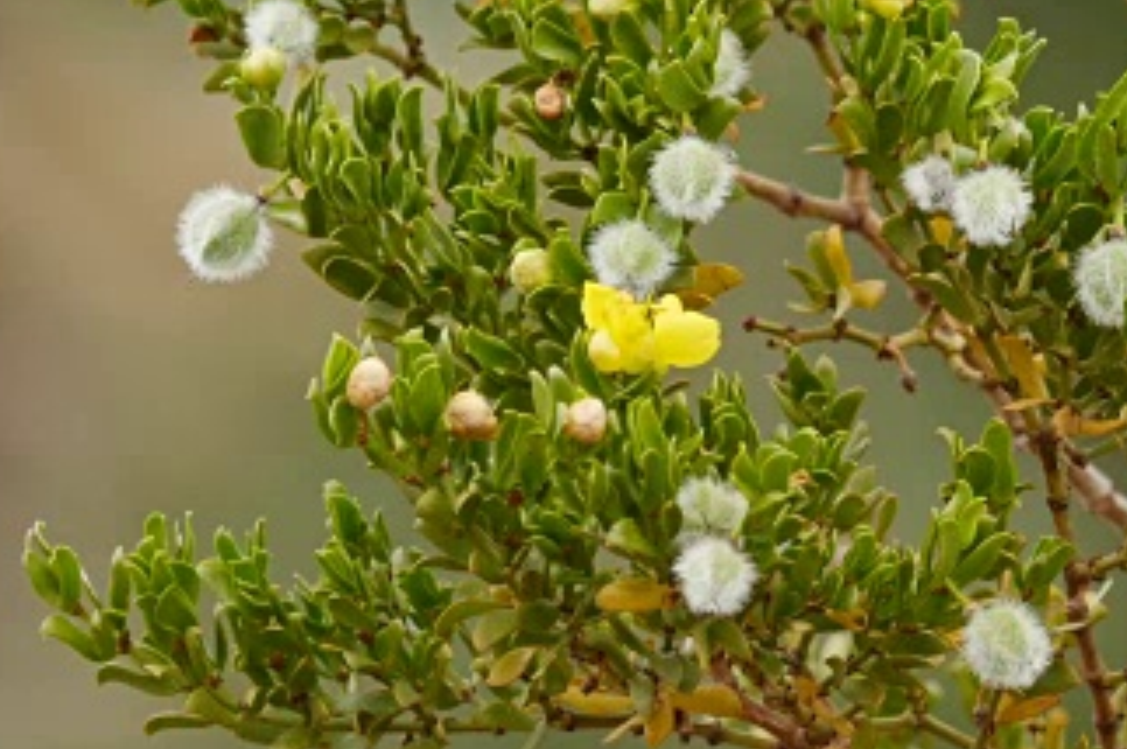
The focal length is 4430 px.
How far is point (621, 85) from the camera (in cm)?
44.1
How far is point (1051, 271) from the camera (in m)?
0.442
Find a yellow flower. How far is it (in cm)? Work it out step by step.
Position in the image: (645, 334)
Edges: (586, 323), (715, 344)
Span in pixels = sqrt((715 - 586)^2 + (344 - 323)^2) = 131 px
Actual span: about 1.3 cm
Distance = focal length * actual span / span in pixels = 4430 * 1.3 / 131 = 44.0 cm
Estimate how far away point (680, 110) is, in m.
0.438
